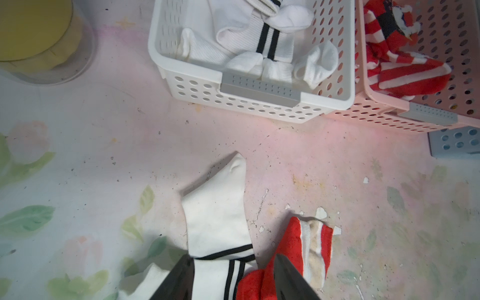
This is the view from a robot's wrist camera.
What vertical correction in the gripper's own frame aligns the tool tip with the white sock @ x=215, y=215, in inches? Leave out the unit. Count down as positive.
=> 2.6
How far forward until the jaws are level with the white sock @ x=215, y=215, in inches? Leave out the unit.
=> 3.8
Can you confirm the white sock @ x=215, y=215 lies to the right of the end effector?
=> no
